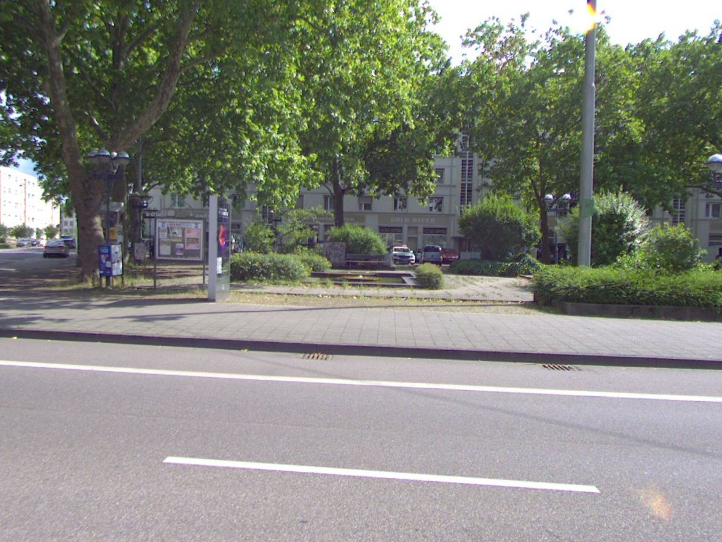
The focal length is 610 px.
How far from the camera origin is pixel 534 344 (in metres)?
9.89

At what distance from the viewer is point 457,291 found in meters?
18.4

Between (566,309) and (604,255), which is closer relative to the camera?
(566,309)

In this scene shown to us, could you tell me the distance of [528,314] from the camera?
522 inches

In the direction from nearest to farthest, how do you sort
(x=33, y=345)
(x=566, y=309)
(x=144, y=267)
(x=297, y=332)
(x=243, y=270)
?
(x=33, y=345) → (x=297, y=332) → (x=566, y=309) → (x=243, y=270) → (x=144, y=267)

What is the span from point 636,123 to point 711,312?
2751 cm

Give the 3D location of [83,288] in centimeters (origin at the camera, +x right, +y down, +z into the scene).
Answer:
(-794, 48, 1684)

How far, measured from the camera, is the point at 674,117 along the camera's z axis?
137 ft

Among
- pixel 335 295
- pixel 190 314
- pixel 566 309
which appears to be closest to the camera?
pixel 190 314

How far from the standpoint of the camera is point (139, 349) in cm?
894

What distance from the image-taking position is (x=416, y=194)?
5544 centimetres

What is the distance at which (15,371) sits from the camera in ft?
23.0

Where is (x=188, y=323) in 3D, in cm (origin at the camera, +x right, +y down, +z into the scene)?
(-310, 92, 1072)

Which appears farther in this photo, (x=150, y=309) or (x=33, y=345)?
(x=150, y=309)

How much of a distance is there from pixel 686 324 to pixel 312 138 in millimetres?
11161

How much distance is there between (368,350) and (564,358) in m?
2.89

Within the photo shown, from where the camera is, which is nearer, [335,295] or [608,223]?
[335,295]

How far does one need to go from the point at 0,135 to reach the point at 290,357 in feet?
115

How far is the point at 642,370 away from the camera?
8.71 m

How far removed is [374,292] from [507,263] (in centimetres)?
1432

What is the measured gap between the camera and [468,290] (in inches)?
750

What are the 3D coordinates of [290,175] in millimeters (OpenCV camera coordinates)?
(-3063, -3935, 25985)

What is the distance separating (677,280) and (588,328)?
4.22 m
